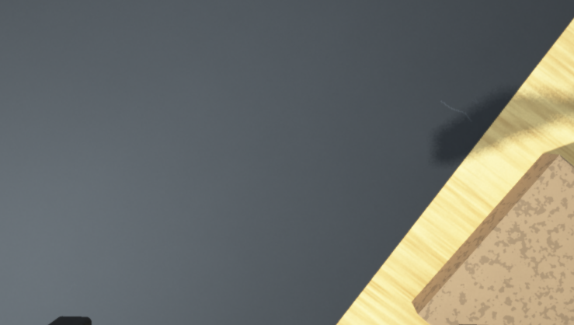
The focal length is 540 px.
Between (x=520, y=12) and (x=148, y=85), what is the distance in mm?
184

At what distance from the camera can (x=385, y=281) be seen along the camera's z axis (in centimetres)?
26.4

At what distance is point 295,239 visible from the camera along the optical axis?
10.55 inches

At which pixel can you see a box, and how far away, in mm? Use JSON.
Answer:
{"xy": [541, 267], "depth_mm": 238}

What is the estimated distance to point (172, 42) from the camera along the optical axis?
26.9 cm

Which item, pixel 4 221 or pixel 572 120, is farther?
pixel 4 221

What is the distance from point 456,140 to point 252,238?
111 millimetres

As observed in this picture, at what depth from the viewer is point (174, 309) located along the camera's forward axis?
0.27m

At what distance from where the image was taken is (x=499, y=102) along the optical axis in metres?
0.26

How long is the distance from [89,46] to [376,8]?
0.470 ft

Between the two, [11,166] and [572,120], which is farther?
[11,166]

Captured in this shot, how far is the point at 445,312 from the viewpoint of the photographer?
0.24m

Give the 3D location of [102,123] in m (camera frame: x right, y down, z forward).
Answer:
(-0.092, -0.020, 0.273)

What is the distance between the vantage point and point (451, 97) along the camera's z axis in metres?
0.26

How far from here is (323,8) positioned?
26.2 cm

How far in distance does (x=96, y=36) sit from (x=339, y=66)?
0.12 meters

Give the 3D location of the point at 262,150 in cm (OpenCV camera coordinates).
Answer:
(-1.2, -0.6, 26.7)
